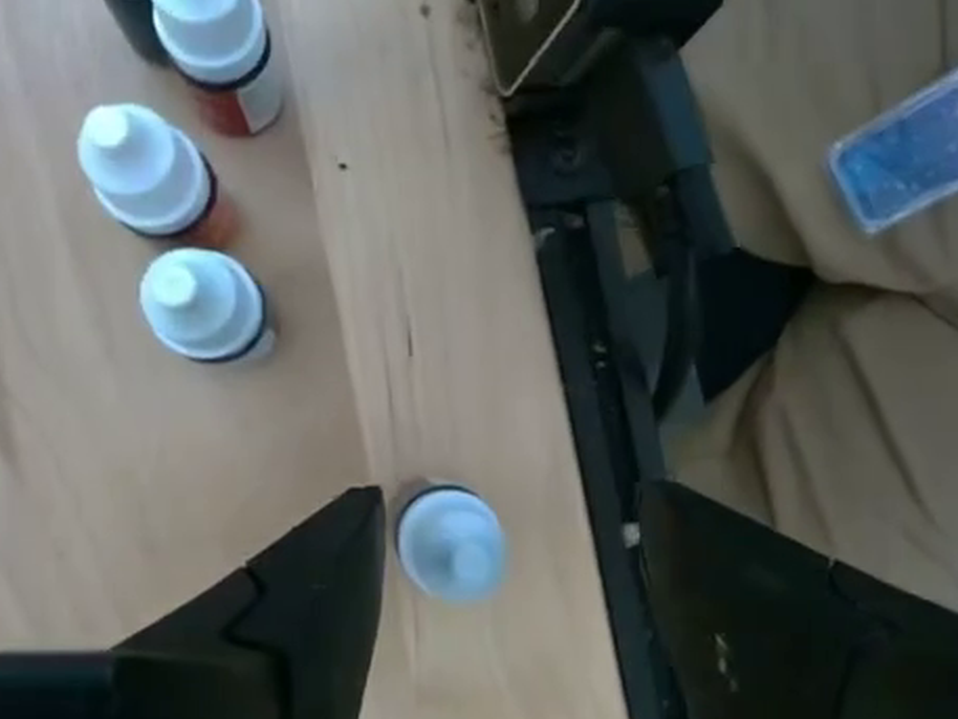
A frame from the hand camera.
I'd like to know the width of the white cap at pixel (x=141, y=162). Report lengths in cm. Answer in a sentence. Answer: The white cap at pixel (x=141, y=162) is approximately 2.3cm in width.
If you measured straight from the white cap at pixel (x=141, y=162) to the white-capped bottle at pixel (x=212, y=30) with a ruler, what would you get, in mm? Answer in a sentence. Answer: Going straight from the white cap at pixel (x=141, y=162) to the white-capped bottle at pixel (x=212, y=30) covers 25mm.
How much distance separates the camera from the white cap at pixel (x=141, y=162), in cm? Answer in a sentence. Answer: The camera is separated from the white cap at pixel (x=141, y=162) by 9.9cm.
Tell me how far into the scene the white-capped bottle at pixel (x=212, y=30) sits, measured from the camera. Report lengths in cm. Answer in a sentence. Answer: The white-capped bottle at pixel (x=212, y=30) sits 10.5cm from the camera.
